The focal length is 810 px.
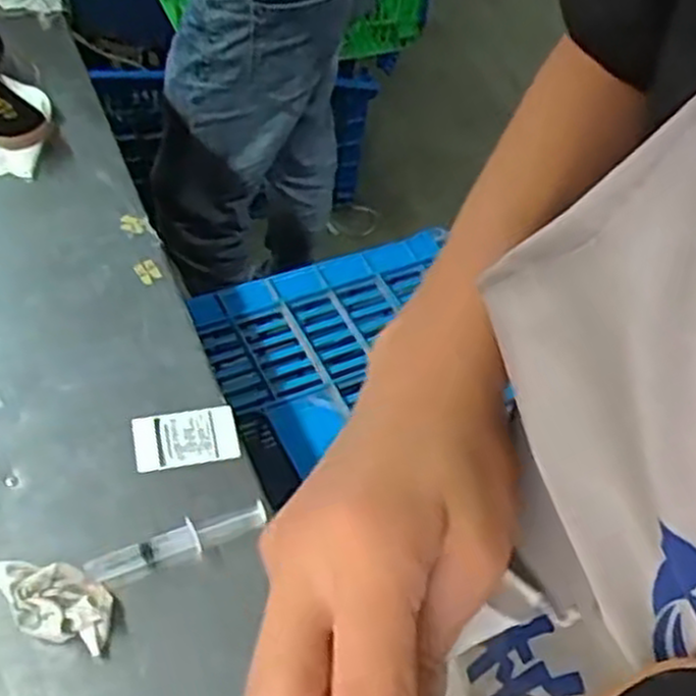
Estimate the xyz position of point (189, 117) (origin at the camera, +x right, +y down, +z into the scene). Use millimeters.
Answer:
(-228, -328, 1187)

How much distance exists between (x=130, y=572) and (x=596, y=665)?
40.3 cm

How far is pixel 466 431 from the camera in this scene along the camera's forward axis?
0.837ft

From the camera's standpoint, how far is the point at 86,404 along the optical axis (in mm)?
663

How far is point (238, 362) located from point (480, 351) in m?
0.57

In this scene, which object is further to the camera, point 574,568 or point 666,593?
point 574,568

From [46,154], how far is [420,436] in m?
0.74

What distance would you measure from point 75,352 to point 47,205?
0.694ft

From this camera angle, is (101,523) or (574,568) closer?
(574,568)

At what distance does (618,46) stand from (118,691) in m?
0.47

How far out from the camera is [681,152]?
0.544ft

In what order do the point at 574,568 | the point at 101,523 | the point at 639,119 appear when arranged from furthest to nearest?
the point at 101,523, the point at 639,119, the point at 574,568

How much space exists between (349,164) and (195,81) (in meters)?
0.83

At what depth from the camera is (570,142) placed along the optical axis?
1.107 feet

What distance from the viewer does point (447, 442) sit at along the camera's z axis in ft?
0.82

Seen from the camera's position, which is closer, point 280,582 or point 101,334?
point 280,582

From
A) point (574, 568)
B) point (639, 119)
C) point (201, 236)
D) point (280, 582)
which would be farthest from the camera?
point (201, 236)

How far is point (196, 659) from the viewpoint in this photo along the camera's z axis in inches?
21.58

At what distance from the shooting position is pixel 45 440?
64.1cm

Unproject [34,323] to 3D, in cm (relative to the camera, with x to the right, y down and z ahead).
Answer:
(-27.3, -2.1, 71.0)

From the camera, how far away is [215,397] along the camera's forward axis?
2.256 ft

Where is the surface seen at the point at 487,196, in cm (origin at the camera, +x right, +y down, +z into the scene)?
(6.1, -6.6, 35.9)

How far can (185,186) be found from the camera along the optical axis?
4.198ft
